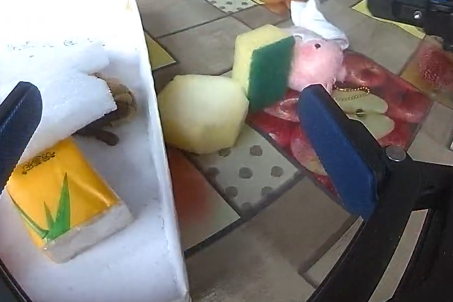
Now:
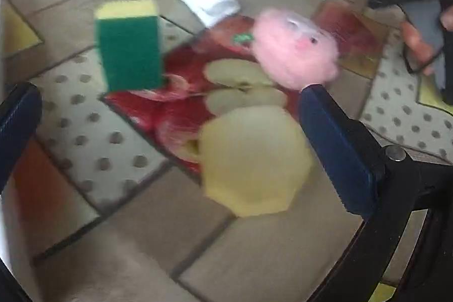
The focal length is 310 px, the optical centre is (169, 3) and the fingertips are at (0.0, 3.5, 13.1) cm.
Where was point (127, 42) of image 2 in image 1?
[269, 68]
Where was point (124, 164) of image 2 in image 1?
[263, 173]
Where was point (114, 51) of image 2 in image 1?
[258, 75]
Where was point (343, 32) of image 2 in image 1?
[437, 72]
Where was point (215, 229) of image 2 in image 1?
[338, 232]
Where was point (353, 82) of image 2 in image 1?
[444, 113]
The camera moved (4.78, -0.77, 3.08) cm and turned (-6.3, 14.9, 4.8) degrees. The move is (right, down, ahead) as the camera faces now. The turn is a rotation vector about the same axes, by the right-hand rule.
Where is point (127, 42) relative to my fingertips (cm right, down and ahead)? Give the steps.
Same point in image 1: (269, 68)
Lens distortion: too large to triangulate
Estimated depth ≈ 19.5 cm
Right of the camera = (x − centre x) × depth ÷ focal length = (127 − 169) × 19.5 ÷ 310 = -2.6 cm
Down from the camera = (y − centre y) × depth ÷ focal length = (42 − 3) × 19.5 ÷ 310 = 2.5 cm
From the fingertips = (right, down, depth) − fingertips = (-2.6, 2.5, 19.5) − (0.0, 3.5, 13.1) = (-2.6, -1.0, 6.4) cm
Would the fingertips close on that exact spot? no
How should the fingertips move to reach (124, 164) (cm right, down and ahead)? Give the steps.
Same point in image 1: (263, 173)
Lens distortion: too large to triangulate
Estimated depth ≈ 16.2 cm
Right of the camera ≈ -2.6 cm
Down from the camera ≈ 9.4 cm
From the fingertips = (right, down, depth) − fingertips = (-2.6, 9.4, 16.2) − (0.0, 3.5, 13.1) = (-2.6, 5.9, 3.1) cm
Would the fingertips close on that exact spot? no
